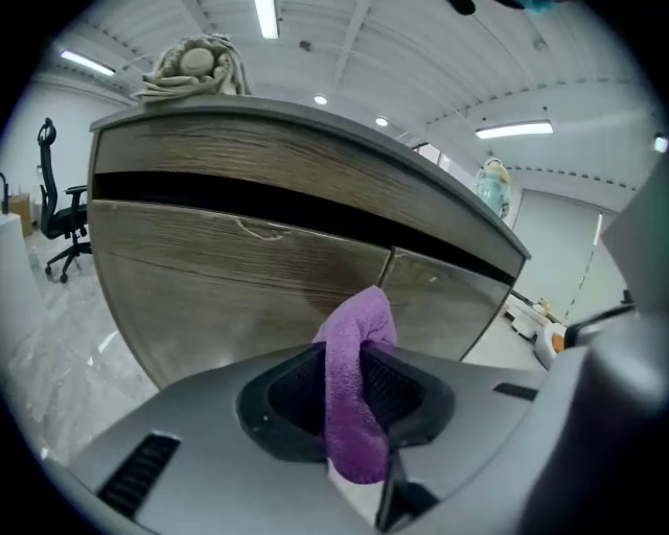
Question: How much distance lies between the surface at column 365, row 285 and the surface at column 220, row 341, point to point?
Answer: 7 inches

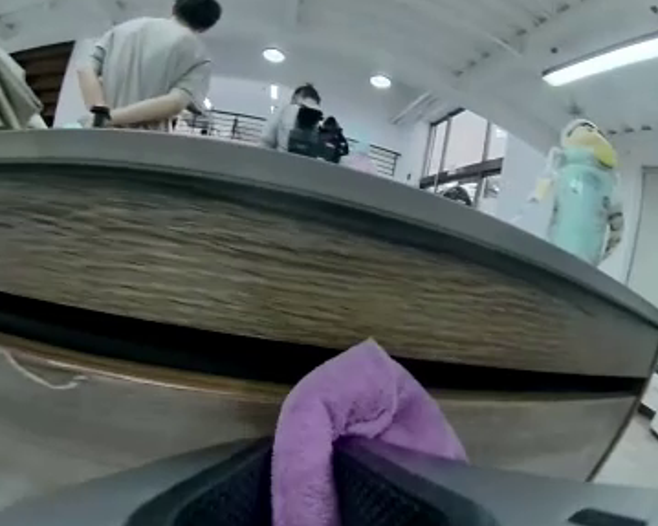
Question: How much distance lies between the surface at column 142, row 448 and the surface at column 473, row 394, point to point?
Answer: 7 inches

